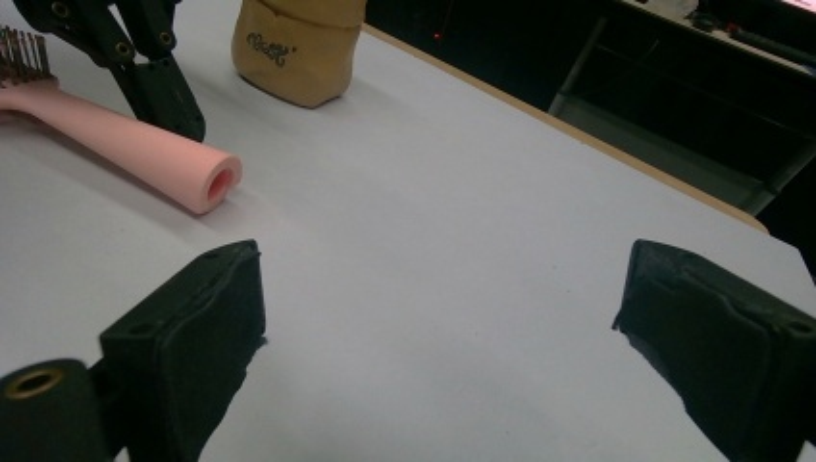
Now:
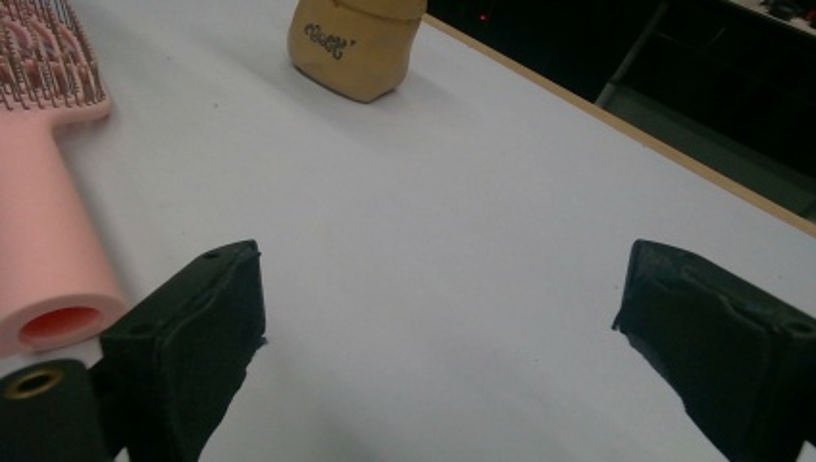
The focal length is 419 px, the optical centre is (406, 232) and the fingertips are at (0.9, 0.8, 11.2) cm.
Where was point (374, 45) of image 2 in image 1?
[315, 51]
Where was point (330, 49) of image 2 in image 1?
[272, 56]
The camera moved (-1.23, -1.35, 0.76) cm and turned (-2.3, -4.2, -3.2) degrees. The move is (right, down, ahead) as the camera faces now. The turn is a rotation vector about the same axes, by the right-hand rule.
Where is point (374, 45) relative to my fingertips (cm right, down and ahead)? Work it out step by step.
In image 1: (315, 51)
Lens distortion: small
Without the rotation = (315, 51) rotated by (2.3, 4.2, 3.2) degrees = (356, 29)
Parallax in x = 356 - 374 = -18 px
Pixels from centre = 356 - 406 = -50 px
Depth = (focal length * move right - pixels from centre * move ahead) / parallax = (419 * (-1.23) - (-50) * 0.76) / (-18) = (-515.37 - (-38)) / (-18) = -477.37 / (-18) = 26.5 cm
Right of the camera = (x - centre x) * depth / focal length = (374 - 406) * 26.5 / 419 = -2.0 cm
Down from the camera = (y - centre y) * depth / focal length = (45 - 232) * 26.5 / 419 = -11.8 cm
From the fingertips = (right, down, depth) - fingertips = (-2.0, -11.8, 26.5) - (0.9, 0.8, 11.2) = (-2.9, -12.6, 15.3) cm
Between the fingers? no
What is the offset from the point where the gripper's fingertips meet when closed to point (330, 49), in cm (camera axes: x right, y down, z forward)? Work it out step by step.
In image 1: (272, 56)
Lens distortion: small
Without the rotation = (272, 56) rotated by (2.3, 4.2, 3.2) degrees = (313, 33)
Parallax in x = 313 - 330 = -17 px
Pixels from centre = 313 - 406 = -93 px
Depth = (focal length * move right - pixels from centre * move ahead) / parallax = (419 * (-1.23) - (-93) * 0.76) / (-17) = (-515.37 - (-70.68)) / (-17) = -444.69 / (-17) = 26.2 cm
Right of the camera = (x - centre x) * depth / focal length = (330 - 406) * 26.2 / 419 = -4.8 cm
Down from the camera = (y - centre y) * depth / focal length = (49 - 232) * 26.2 / 419 = -11.4 cm
From the fingertips = (right, down, depth) - fingertips = (-4.8, -11.4, 26.2) - (0.9, 0.8, 11.2) = (-5.7, -12.2, 15.0) cm
Between the fingers? no
